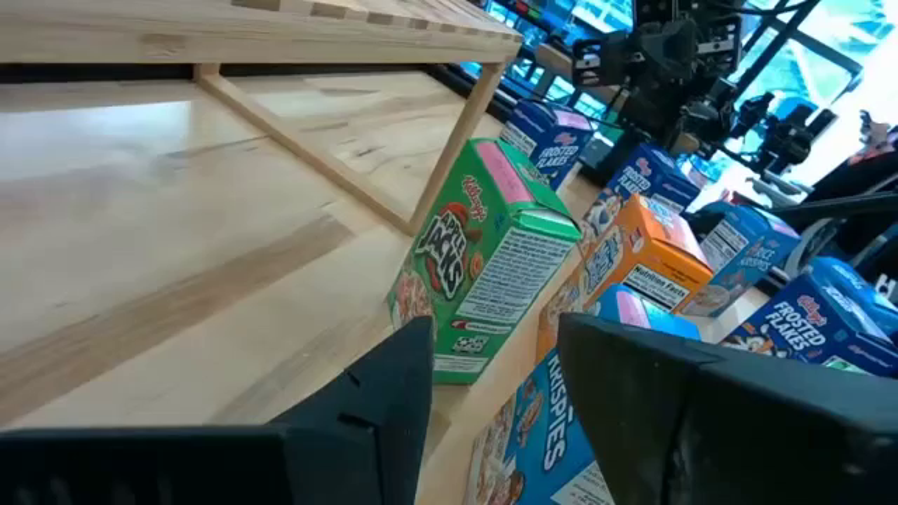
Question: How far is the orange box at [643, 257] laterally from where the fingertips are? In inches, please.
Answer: 4.0 inches to the right.

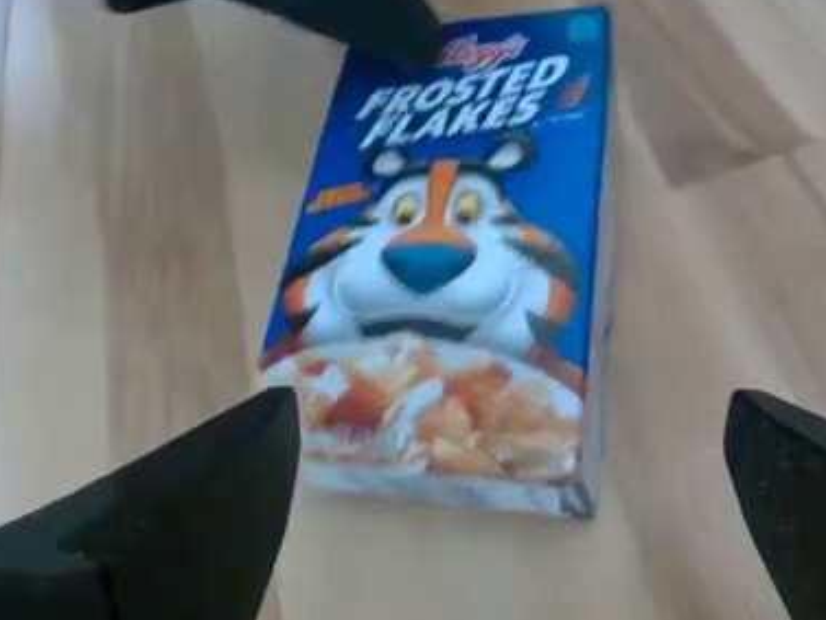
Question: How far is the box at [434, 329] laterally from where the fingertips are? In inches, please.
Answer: 0.6 inches to the left.

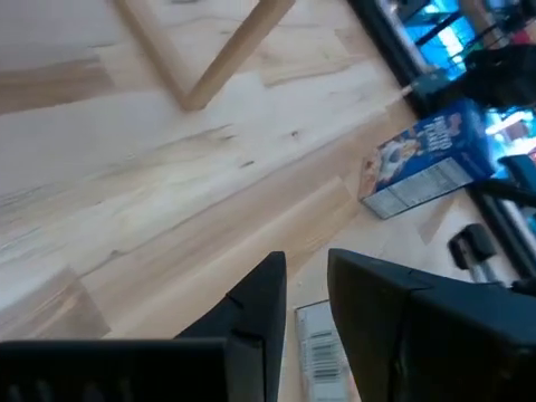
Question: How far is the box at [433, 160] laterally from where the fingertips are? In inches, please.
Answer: 5.4 inches to the right.

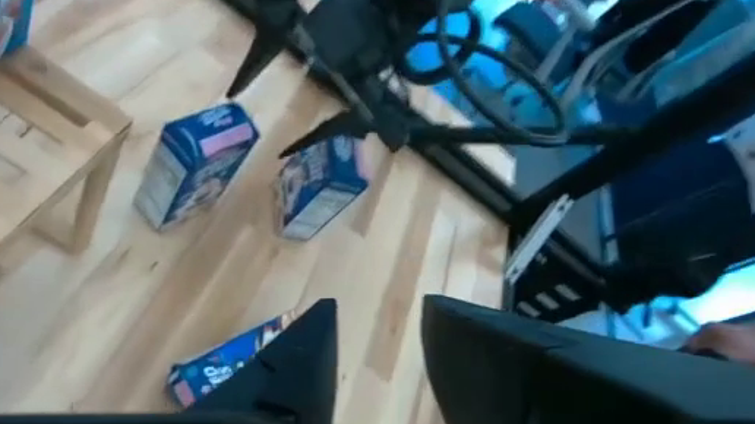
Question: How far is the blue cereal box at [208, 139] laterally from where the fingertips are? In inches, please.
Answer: 4.3 inches to the left.

